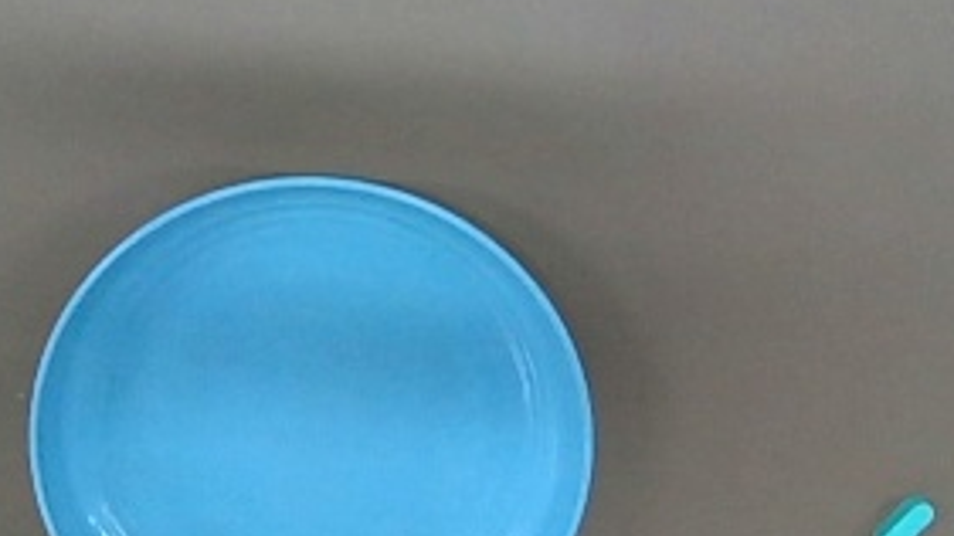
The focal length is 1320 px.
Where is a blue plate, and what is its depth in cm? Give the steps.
Position in the image: (314, 402)
Opposite edges: (32, 439), (592, 439)
Size in the image = 592 - 32 = 560 px
True size ≈ 19.7 cm
Distance from the camera = focal length · true size / size in the image = 1320 · 19.7 / 560 = 46.4 cm
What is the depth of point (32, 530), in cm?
49.4
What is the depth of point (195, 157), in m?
0.467
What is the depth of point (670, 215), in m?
0.473
